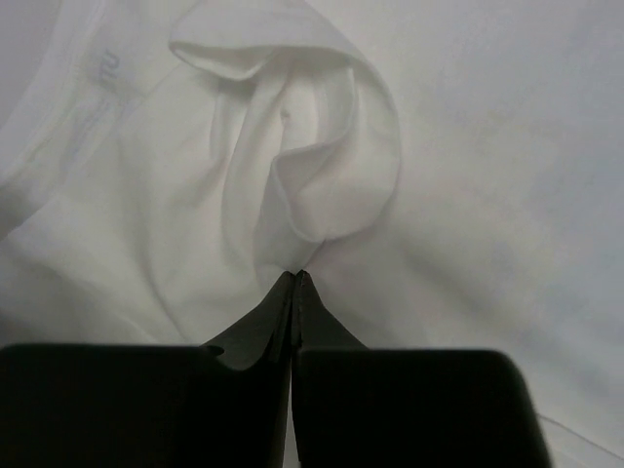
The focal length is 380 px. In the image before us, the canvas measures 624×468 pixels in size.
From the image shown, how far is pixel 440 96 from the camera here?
0.163 metres

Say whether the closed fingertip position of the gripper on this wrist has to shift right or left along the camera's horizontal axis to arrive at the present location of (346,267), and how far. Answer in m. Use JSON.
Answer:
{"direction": "right", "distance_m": 0.022}

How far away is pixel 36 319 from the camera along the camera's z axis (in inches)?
8.26

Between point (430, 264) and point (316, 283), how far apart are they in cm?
5.2

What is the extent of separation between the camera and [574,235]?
0.504 feet

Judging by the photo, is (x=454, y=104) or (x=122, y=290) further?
(x=122, y=290)

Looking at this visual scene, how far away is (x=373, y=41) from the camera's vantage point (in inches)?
6.61

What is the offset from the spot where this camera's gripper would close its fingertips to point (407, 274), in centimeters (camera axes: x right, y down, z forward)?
(4.8, -0.1, 2.0)

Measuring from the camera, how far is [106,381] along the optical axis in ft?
0.105

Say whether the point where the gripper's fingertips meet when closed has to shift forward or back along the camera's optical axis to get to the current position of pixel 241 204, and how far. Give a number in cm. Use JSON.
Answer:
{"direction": "forward", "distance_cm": 3.0}

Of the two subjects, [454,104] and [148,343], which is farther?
[148,343]

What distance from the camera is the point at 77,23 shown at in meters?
0.202

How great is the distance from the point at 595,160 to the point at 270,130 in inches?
5.37

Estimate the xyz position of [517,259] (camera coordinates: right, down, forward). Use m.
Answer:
(0.086, 0.008, 0.159)

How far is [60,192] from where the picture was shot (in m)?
0.206

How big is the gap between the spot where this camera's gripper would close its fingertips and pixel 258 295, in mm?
38

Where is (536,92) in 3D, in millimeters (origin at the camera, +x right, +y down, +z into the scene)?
(92, -60, 154)

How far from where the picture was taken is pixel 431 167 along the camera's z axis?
6.50 inches

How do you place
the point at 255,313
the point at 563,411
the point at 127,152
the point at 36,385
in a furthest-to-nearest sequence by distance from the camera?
1. the point at 127,152
2. the point at 563,411
3. the point at 255,313
4. the point at 36,385

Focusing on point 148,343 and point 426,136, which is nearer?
point 426,136

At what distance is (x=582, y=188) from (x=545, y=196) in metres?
0.014

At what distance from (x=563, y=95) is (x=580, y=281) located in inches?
2.98

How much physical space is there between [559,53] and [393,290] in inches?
4.64

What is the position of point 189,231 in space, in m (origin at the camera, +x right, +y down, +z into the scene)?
(-0.060, -0.004, 0.185)

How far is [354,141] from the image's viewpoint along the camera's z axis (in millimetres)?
169

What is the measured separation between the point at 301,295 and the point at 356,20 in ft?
0.422

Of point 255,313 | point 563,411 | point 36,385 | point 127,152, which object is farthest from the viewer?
point 127,152
